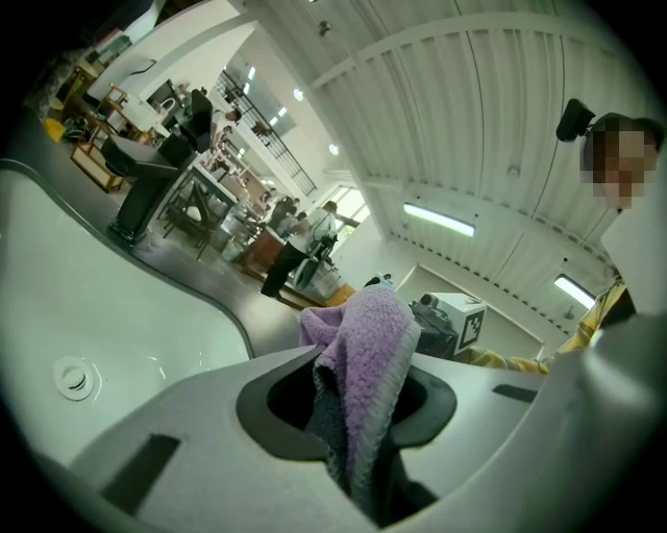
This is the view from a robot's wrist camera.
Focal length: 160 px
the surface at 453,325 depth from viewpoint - 0.18 m.
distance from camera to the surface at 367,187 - 3.07 m.
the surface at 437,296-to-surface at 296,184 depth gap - 5.42 m.
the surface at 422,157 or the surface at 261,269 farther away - The surface at 261,269.
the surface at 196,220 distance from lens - 1.19 m.
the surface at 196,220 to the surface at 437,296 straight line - 1.88 m.
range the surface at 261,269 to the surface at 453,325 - 2.67 m.
